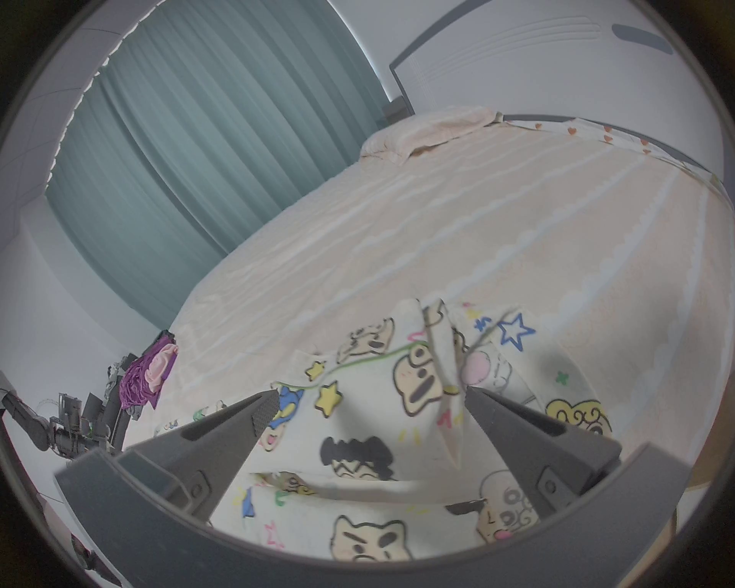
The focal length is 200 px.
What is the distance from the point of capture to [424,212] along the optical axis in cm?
27.6

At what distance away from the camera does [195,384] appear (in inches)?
11.24

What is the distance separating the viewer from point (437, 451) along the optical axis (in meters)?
0.076

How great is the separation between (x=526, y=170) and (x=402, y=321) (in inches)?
13.11

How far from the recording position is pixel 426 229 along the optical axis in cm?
24.5

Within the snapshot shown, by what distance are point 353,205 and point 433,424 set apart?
459mm

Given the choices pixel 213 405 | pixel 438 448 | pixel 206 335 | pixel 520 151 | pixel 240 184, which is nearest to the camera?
pixel 438 448

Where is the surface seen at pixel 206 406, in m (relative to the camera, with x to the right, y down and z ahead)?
(-0.248, 0.172, 0.228)

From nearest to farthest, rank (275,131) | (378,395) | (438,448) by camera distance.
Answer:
(438,448), (378,395), (275,131)

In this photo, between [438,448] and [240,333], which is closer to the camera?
[438,448]

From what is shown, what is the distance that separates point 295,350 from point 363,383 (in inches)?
5.16

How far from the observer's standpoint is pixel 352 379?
117 mm

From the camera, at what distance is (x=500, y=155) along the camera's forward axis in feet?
0.989

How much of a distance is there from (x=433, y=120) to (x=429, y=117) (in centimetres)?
4.3

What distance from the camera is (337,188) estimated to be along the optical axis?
725mm

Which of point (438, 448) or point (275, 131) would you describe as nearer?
point (438, 448)

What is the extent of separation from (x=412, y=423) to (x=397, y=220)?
276mm

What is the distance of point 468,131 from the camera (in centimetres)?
49.5

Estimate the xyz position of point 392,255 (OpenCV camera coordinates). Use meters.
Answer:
(0.031, -0.049, 0.244)

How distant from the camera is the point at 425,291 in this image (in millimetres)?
182

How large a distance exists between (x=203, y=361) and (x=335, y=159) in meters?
1.489

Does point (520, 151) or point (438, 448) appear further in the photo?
point (520, 151)

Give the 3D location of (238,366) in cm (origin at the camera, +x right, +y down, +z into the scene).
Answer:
(-19.1, 10.6, 25.2)
